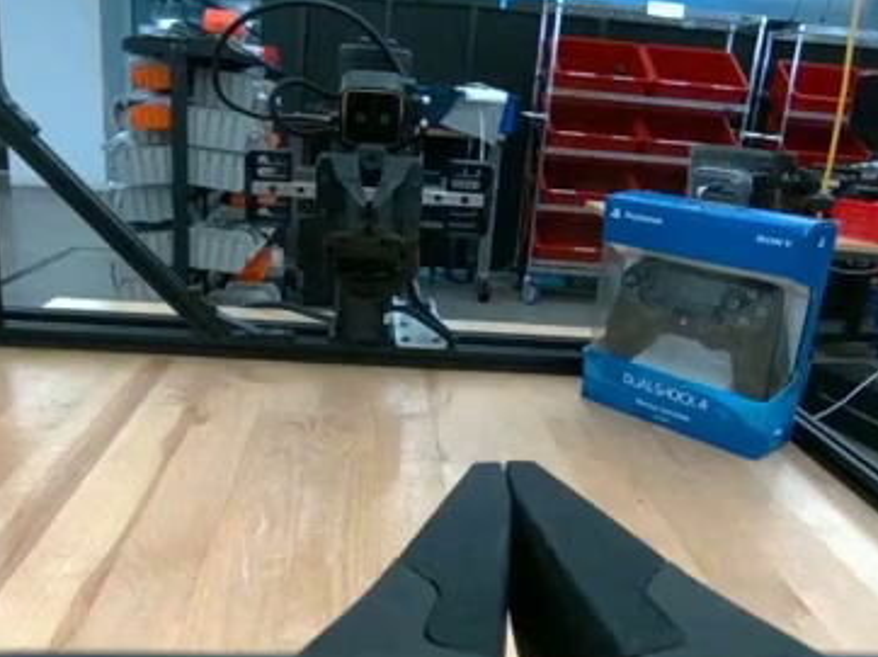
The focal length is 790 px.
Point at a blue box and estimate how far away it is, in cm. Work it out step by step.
Location: (714, 267)
Edge pixels: (687, 432), (723, 207)
Size in pixels = √((723 − 687)² + (432 − 207)²) = 228 px
Real size ≈ 17.6 cm
Distance = focal length × real size ÷ size in pixels = 790 × 17.6 ÷ 228 = 61.0 cm
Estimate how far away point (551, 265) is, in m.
3.50
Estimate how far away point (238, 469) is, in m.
0.52
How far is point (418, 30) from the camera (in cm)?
348.2
